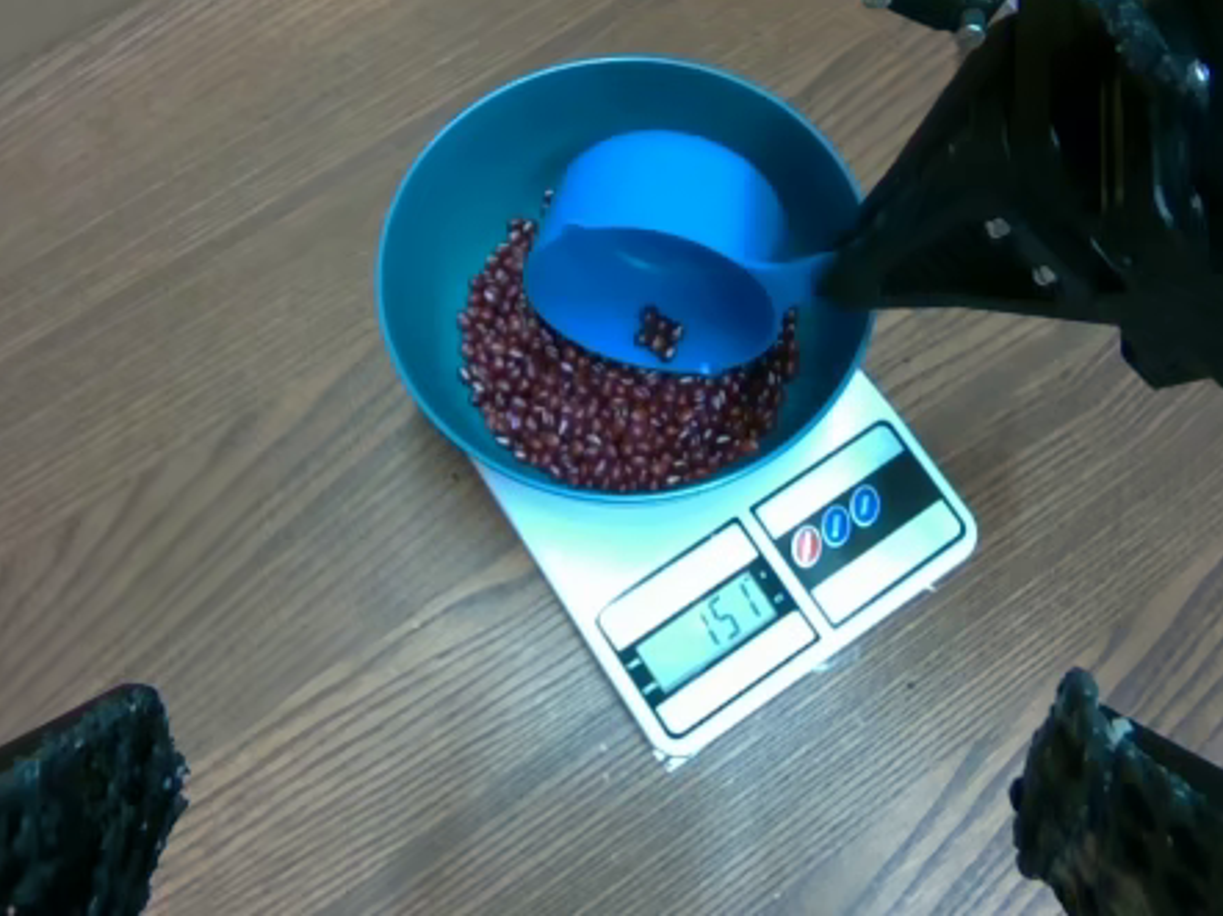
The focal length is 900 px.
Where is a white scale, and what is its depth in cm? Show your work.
Pixel: (726, 582)
Opposite edges: (577, 620), (896, 415)
Span in the image = √((896 - 577)² + (620 - 415)²) = 379 px
Actual span ≈ 15.1 cm
Distance from the camera = focal length × actual span / span in the image = 900 × 15.1 / 379 = 35.9 cm
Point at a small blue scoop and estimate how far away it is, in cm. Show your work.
Pixel: (662, 236)
Opposite edges: (555, 197), (785, 313)
Span in the image = √((785 - 555)² + (313 - 197)²) = 258 px
Actual span ≈ 8.0 cm
Distance from the camera = focal length × actual span / span in the image = 900 × 8.0 / 258 = 27.9 cm
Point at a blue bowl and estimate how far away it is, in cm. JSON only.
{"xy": [504, 150], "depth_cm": 34.1}
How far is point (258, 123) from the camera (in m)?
0.45
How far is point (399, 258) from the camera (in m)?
0.31
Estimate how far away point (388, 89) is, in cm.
45.7
